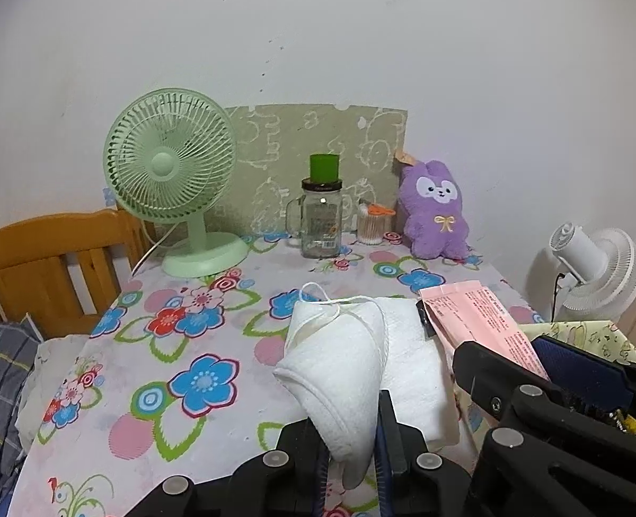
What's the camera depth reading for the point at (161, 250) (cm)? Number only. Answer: 67.1
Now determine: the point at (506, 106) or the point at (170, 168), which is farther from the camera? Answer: point at (506, 106)
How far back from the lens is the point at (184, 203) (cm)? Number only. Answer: 47.1
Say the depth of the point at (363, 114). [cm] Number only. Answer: 63.7
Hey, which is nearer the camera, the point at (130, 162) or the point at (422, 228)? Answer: point at (130, 162)
